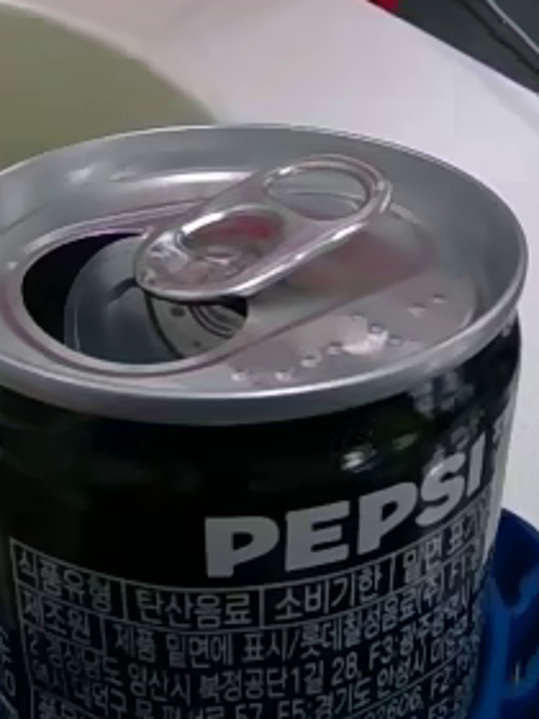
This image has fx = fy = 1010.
The surface at column 481, row 50 is how far from the camera?
2093 mm

Where along the depth axis is the surface at column 440, row 111, counting from the camera?
679 mm

From the camera, how far is the surface at column 329, row 86?
665 mm

Checking: how far is the surface at column 504, row 183 from my camera right now?
656 mm

If you measured straight from the surface at column 399, row 55 to the surface at column 304, row 26 with a ruler, what would you get?
71 mm

From this vantage point, how far off is the surface at column 399, row 55?
700 mm

